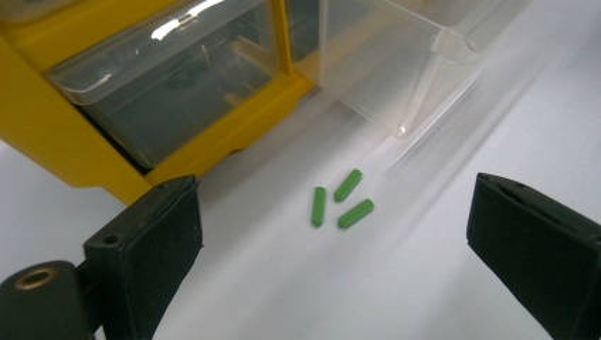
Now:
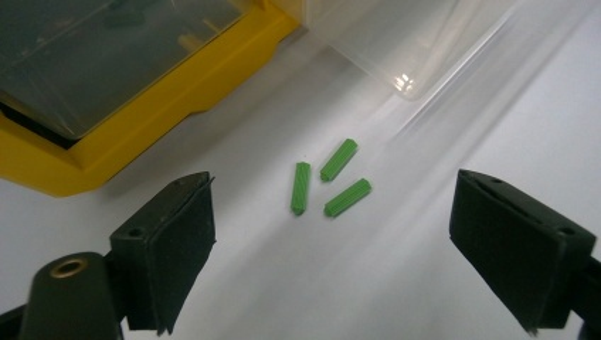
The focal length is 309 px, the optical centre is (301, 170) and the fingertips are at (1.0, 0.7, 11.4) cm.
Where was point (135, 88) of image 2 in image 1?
[192, 132]
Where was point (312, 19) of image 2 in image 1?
[325, 81]
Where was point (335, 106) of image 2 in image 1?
[343, 145]
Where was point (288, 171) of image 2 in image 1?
[308, 193]
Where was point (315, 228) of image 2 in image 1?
[330, 238]
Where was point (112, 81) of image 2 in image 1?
[173, 128]
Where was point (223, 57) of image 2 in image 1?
[258, 109]
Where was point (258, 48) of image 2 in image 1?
[284, 103]
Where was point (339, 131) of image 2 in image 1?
[347, 163]
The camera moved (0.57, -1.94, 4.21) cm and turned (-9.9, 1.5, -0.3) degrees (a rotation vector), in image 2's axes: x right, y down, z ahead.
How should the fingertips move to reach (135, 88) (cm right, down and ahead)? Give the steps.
Same point in image 1: (192, 132)
Lens distortion: small
Corrected for the turn = (192, 132) rotated by (9.9, -1.5, 0.3) degrees = (179, 75)
Shift in x = 179 − 135 = 44 px
Pixels from centre = 179 − 301 = -122 px
Depth = (focal length × move right − pixels from centre × move ahead) / shift = (309 × 0.57 − (-122) × 4.21) / 44 = (176.13 − (-513.62)) / 44 = 689.75 / 44 = 15.7 cm
Right of the camera = (x − centre x) × depth / focal length = (135 − 301) × 15.7 / 309 = -8.4 cm
Down from the camera = (y − centre y) × depth / focal length = (88 − 170) × 15.7 / 309 = -4.2 cm
From the fingertips = (right, down, depth) − fingertips = (-8.4, -4.2, 15.7) − (1.0, 0.7, 11.4) = (-9.4, -4.9, 4.3) cm
Between the fingers? no
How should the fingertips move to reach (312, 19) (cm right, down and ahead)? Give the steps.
Same point in image 1: (325, 81)
Lens distortion: small
Corrected for the turn = (325, 81) rotated by (9.9, -1.5, 0.3) degrees = (319, 20)
Shift in x = 319 − 312 = 7 px, too small to triangulate
Depth ≈ 14.9 cm
Right of the camera = (x − centre x) × depth / focal length = (312 − 301) × 14.9 / 309 = 0.5 cm
Down from the camera = (y − centre y) × depth / focal length = (19 − 170) × 14.9 / 309 = -7.3 cm
From the fingertips = (right, down, depth) − fingertips = (0.5, -7.3, 14.9) − (1.0, 0.7, 11.4) = (-0.5, -8.0, 3.5) cm
Between the fingers? no
